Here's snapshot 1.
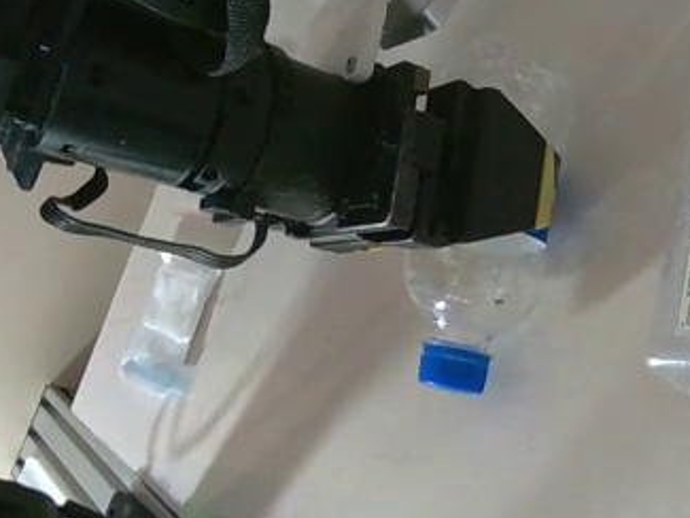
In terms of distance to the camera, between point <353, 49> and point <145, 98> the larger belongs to point <353, 49>.
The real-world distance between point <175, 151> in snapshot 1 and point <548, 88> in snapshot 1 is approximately 218 millimeters.
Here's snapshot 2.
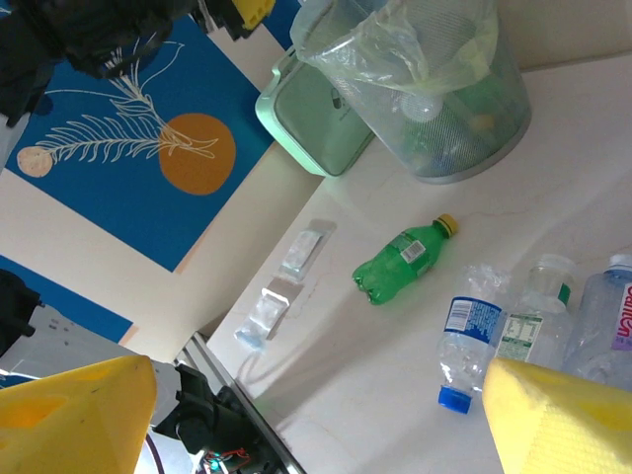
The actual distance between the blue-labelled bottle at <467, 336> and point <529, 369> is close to 336 millimeters.
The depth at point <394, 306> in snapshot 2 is 543 millimeters.
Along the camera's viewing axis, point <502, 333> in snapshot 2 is 366 millimeters out.
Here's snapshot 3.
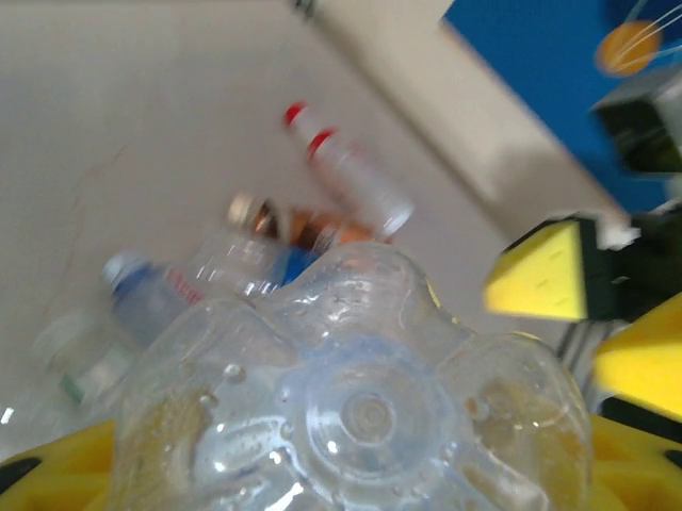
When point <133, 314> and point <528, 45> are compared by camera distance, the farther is point <528, 45>.
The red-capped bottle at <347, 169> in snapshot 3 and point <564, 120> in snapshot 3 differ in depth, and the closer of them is the red-capped bottle at <347, 169> in snapshot 3.
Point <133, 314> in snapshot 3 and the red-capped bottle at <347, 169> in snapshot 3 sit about 280 millimeters from each other.
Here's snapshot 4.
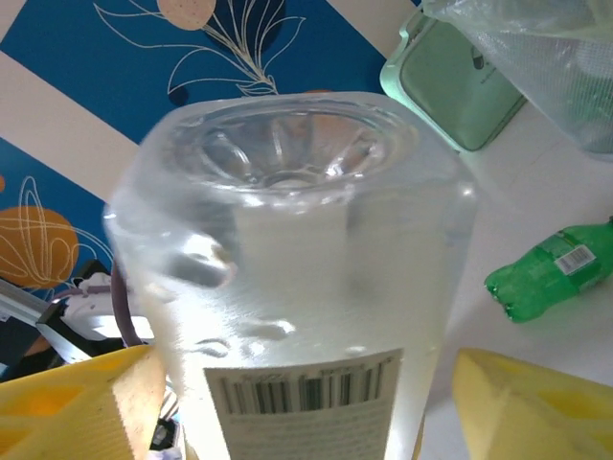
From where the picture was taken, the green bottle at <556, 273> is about 368 millimeters away.
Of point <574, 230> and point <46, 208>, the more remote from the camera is point <46, 208>.
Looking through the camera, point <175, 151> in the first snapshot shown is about 276 millimeters away.
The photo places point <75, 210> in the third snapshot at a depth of 358 millimeters.
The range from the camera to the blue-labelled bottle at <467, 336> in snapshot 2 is 392 millimeters.
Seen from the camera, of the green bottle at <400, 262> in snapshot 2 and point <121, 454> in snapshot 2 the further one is the green bottle at <400, 262> in snapshot 2.
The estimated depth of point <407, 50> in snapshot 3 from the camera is 697 millimeters.
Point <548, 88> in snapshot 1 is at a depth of 420 millimeters.
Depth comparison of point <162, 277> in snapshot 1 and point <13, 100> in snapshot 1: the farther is point <162, 277> in snapshot 1.
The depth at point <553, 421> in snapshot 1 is 348 millimeters.
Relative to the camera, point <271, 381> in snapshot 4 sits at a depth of 77 millimeters.
